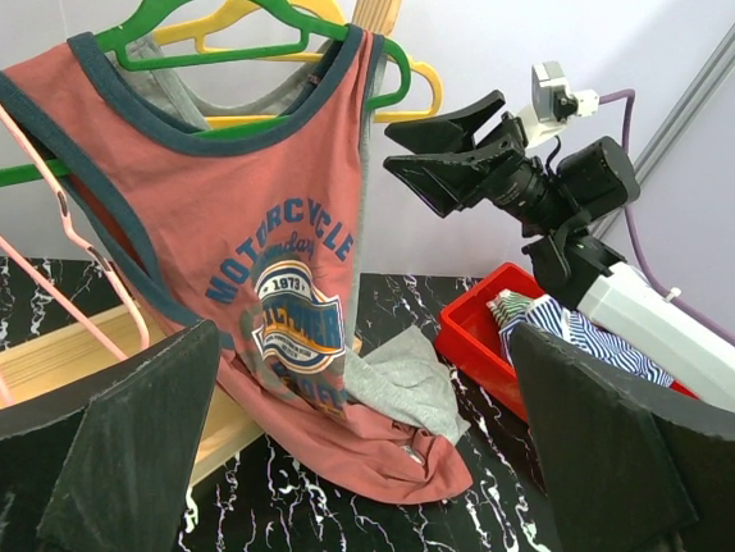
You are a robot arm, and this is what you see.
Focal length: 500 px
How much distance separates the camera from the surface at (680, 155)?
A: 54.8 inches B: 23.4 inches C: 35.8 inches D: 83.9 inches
C
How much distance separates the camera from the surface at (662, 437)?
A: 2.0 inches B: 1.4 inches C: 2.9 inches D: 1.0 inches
C
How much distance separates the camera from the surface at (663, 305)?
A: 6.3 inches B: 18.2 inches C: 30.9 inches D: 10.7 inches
B
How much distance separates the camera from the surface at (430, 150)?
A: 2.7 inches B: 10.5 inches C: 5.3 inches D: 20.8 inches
D
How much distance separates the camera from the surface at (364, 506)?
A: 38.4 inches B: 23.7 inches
B
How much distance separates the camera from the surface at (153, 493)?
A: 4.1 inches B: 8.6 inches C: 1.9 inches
A
